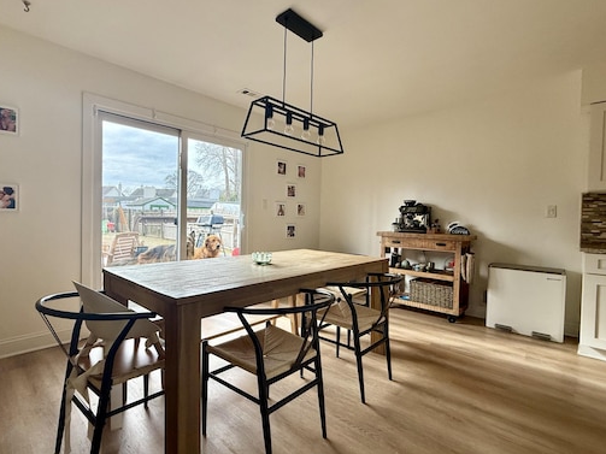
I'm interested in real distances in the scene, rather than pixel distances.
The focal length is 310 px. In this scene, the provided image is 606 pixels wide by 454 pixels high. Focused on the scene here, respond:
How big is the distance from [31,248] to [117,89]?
5.10ft

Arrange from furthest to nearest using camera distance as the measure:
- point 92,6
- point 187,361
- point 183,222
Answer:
point 183,222 → point 92,6 → point 187,361

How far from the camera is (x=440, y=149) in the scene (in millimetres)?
4059

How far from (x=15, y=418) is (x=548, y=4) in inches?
155

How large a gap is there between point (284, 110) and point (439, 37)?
138 cm

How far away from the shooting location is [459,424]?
1815 mm

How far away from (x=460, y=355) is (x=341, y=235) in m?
2.52

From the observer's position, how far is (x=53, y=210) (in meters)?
2.38

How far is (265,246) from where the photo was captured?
4.29 metres

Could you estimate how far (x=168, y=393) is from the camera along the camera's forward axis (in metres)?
1.25

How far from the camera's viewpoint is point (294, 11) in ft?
6.77

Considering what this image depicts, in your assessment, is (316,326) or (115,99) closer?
(316,326)

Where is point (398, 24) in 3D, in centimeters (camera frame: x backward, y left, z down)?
(-227, -65, -142)

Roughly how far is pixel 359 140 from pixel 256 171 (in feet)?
5.52

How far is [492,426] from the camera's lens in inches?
71.6

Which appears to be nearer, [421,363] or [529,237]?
[421,363]

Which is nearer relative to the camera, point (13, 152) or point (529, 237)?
point (13, 152)

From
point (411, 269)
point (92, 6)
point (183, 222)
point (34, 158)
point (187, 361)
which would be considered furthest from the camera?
point (411, 269)

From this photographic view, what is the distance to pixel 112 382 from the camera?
1.20m

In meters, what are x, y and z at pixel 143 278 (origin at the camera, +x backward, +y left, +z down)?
(-1.59, 0.85, 0.27)

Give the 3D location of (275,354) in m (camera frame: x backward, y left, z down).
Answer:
(-1.54, 0.15, 0.62)

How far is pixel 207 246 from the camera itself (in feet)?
11.8

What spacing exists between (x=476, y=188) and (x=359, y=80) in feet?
6.12
